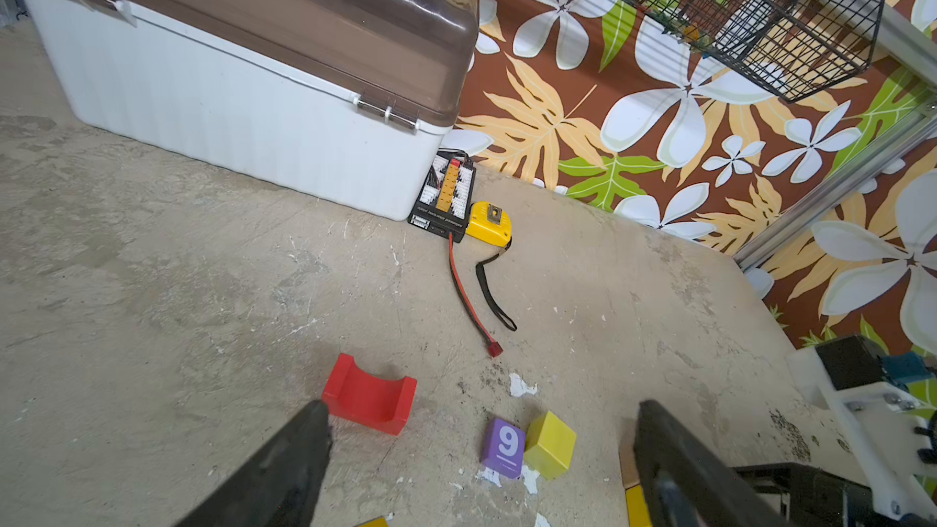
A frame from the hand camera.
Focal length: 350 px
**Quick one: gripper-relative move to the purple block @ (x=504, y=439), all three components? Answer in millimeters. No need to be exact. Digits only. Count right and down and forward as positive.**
19, 180, 115

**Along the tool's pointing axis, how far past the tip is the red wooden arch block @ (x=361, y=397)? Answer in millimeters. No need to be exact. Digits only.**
115

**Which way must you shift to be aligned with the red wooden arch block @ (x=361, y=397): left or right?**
left

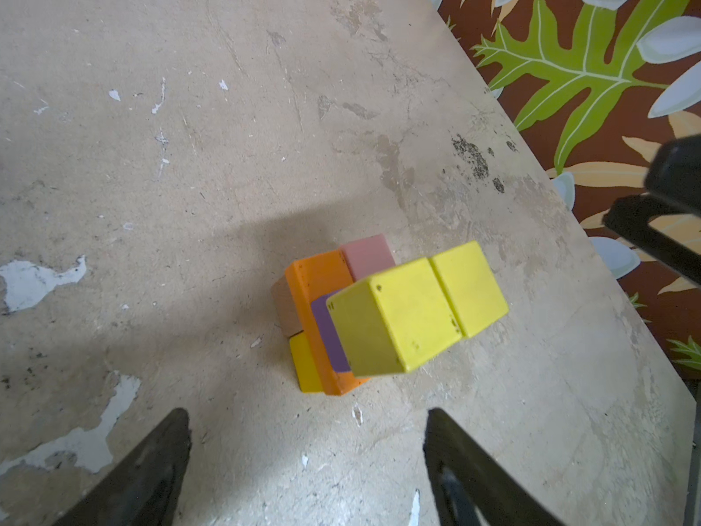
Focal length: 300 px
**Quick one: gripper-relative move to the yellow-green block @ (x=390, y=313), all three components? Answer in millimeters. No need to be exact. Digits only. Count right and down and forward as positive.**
26, -33, 13

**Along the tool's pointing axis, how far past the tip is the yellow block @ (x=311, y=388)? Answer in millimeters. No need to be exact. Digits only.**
46

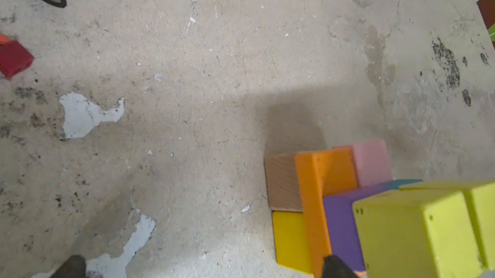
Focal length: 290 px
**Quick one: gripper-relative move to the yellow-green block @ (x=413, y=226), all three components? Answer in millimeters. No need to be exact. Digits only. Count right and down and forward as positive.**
76, -5, 14

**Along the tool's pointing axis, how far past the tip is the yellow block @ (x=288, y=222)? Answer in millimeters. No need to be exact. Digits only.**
59

